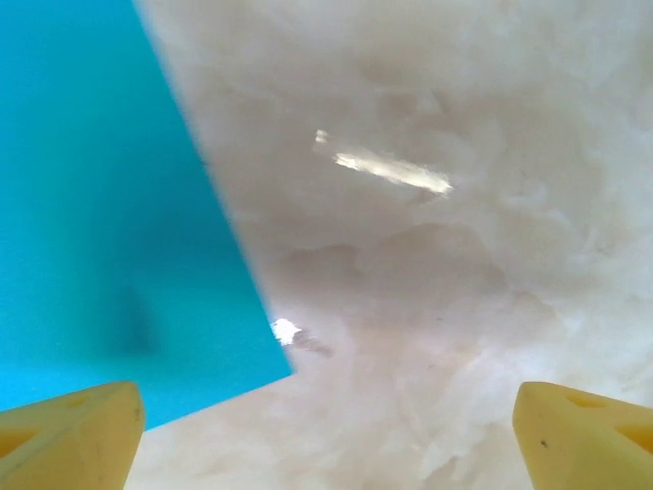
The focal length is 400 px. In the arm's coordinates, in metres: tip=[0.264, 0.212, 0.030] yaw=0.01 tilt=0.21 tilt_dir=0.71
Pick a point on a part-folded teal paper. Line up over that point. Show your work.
Part-folded teal paper: at (126, 281)
Where the gripper would land: (315, 344)
Error right in the image ≈ -0.049 m
Error up in the image ≈ 0.023 m
Image right, in the arm's axes = (cos(yaw), sin(yaw)) = (cos(0.01), sin(0.01)) = (1.000, 0.010)
Image up, in the arm's axes = (-sin(yaw), cos(yaw)) = (-0.010, 1.000)
Move = error right × image right + error up × image up = -0.049 × (1.000, 0.010) + 0.023 × (-0.010, 1.000) = (-0.049, 0.023) m
Goal = tip + move = (0.264, 0.212) + (-0.049, 0.023) = (0.215, 0.235) m
Length of the move = √((-0.049)² + 0.023²) = 0.054 m
Lined up before the move (within 0.02 m)? 0.054 ≥ 0.02, so no
